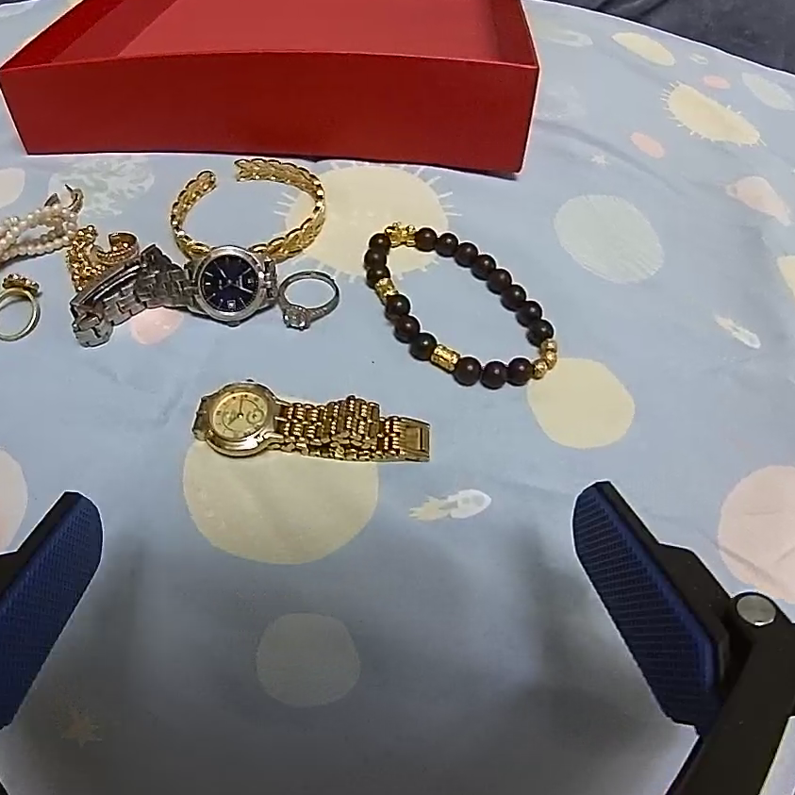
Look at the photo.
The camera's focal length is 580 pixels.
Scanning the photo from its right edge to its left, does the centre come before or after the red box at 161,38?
before
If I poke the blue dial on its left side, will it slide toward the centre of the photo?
yes
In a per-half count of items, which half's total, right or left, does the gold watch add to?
left
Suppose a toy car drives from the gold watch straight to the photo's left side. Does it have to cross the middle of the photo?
no
